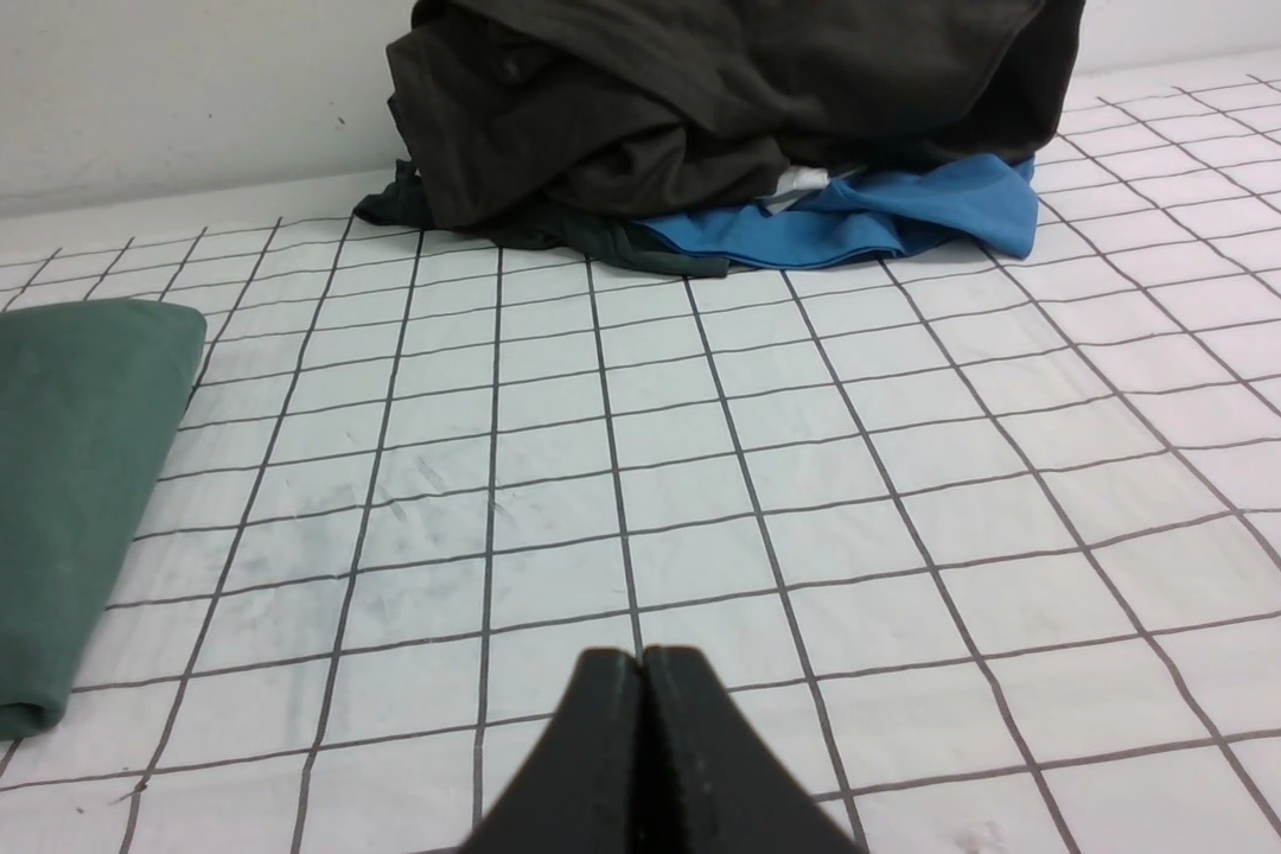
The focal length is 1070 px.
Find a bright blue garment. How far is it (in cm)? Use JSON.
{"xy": [855, 220], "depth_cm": 52.8}
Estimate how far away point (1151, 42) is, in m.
0.74
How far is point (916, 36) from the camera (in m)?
0.54
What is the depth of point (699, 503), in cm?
38.1
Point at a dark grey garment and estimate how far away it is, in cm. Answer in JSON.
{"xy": [725, 95], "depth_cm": 55.0}
